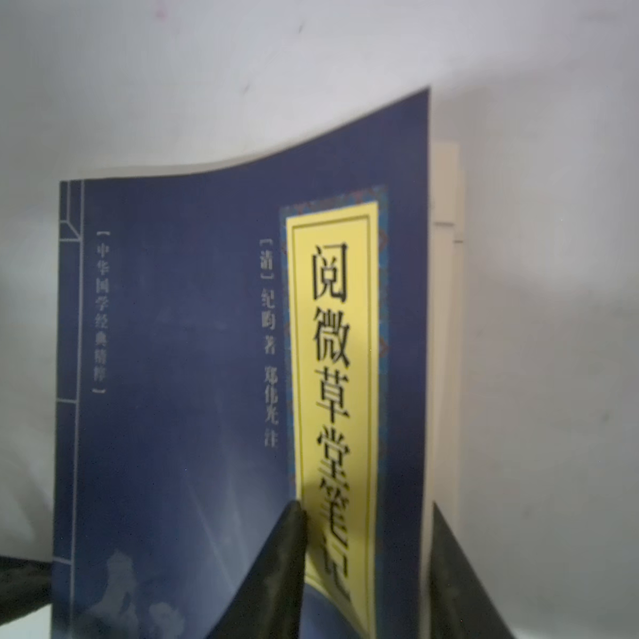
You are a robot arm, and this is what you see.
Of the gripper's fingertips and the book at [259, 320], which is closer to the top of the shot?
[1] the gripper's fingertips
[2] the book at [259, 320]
[2] the book at [259, 320]
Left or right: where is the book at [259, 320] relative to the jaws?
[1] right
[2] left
[2] left
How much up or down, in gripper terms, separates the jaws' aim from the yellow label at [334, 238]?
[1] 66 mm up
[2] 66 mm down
[1] 66 mm up
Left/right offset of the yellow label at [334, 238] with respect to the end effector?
4 mm left
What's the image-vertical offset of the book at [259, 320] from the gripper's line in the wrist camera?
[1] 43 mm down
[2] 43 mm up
[2] 43 mm up
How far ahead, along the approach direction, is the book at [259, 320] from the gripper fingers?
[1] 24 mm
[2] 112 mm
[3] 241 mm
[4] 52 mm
[1] 24 mm
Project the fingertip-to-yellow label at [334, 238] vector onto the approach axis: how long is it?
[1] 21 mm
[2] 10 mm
[1] 21 mm
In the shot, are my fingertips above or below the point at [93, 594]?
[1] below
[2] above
[2] above
